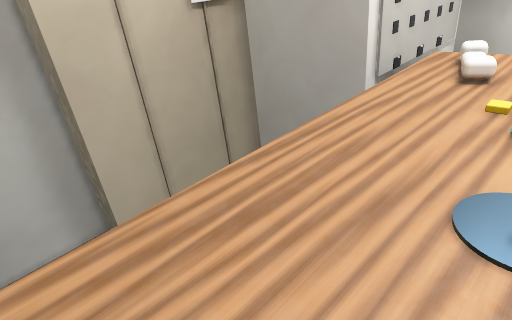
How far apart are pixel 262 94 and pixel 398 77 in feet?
2.79

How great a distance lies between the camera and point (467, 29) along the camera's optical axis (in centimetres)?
220.0

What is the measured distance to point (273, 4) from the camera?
1.57 m

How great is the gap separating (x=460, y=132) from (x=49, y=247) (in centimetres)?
177.7

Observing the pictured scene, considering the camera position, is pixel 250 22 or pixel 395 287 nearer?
pixel 395 287

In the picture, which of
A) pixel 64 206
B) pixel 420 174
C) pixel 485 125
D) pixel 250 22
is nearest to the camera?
pixel 420 174

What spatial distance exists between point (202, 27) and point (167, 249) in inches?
54.76

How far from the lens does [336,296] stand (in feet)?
1.33

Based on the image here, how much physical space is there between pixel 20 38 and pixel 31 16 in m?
0.18

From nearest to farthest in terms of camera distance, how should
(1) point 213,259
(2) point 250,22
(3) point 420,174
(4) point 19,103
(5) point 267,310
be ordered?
(5) point 267,310
(1) point 213,259
(3) point 420,174
(4) point 19,103
(2) point 250,22

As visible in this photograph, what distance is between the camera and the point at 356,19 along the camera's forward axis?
4.296ft

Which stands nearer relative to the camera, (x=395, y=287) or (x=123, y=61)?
(x=395, y=287)

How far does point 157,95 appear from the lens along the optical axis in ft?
5.14

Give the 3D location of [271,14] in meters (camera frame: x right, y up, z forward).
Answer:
(0.076, 0.715, 1.601)

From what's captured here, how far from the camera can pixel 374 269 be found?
436 millimetres

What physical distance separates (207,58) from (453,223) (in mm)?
1479

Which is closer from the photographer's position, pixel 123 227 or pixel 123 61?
pixel 123 227

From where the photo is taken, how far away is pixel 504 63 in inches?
46.82

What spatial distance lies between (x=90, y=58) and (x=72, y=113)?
23.6 centimetres

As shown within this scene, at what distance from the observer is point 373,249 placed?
1.533 feet

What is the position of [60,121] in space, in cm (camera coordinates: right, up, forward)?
(-89.0, 17.5, 148.2)

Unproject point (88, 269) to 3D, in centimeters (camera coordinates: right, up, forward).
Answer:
(-25.5, -16.7, 49.6)

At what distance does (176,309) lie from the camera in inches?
16.34
